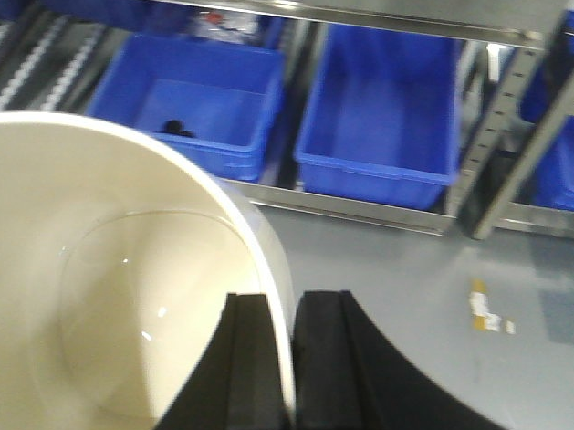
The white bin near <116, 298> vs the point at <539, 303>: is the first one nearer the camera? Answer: yes
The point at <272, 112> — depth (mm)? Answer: That's 1101 millimeters.
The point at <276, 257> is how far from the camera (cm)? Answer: The point at <276, 257> sits about 11.5 centimeters away.
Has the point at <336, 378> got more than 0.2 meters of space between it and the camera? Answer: no
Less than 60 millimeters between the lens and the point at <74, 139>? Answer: no
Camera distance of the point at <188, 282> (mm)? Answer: 170 millimeters, roughly.
